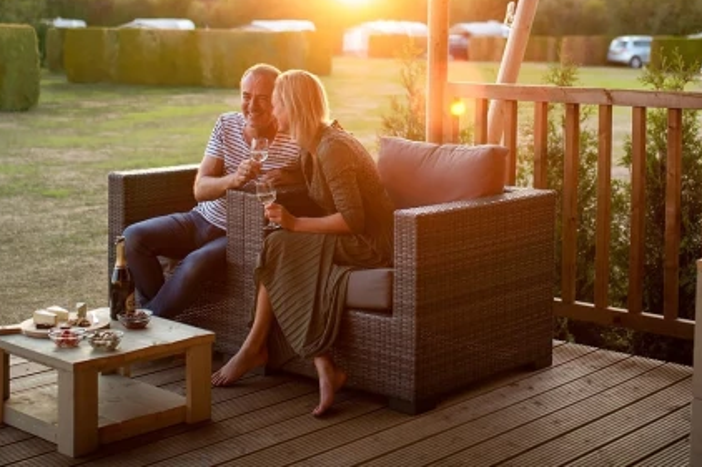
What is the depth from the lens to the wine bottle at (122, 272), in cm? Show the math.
Edge pixels: (121, 235), (121, 315)
Actual span across the line of sight ≈ 26.6 cm
Span in pixels = 315 - 235 = 80 px
Focal length ≈ 1130 px
Depth = focal length * actual span / span in pixels = 1130 * 26.6 / 80 = 375.7 cm
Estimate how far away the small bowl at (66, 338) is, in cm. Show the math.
Edge pixels: (48, 336), (84, 336)
Actual span across the line of sight ≈ 10.8 cm
Span in pixels = 84 - 48 = 36 px
Depth = focal length * actual span / span in pixels = 1130 * 10.8 / 36 = 339.0 cm
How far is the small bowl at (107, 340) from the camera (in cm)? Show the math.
Edge pixels: (87, 340), (122, 340)
Actual span across the line of sight ≈ 10.3 cm
Span in pixels = 122 - 87 = 35 px
Depth = focal length * actual span / span in pixels = 1130 * 10.3 / 35 = 332.5 cm
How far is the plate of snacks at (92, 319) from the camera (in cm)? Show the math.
Edge pixels: (20, 329), (111, 319)
Actual span across the line of sight ≈ 29.2 cm
Span in pixels = sqrt((111 - 20)^2 + (329 - 319)^2) = 92 px
Depth = focal length * actual span / span in pixels = 1130 * 29.2 / 92 = 358.7 cm
